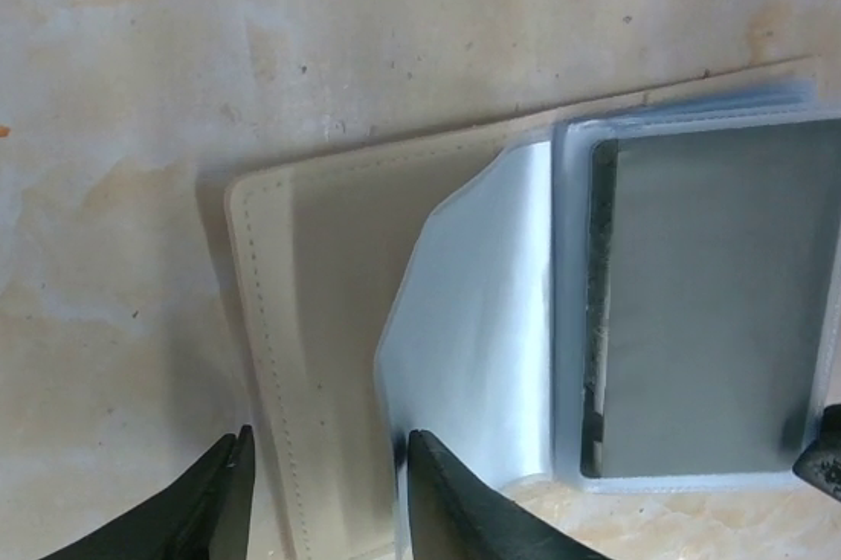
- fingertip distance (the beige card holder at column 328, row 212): 52 mm
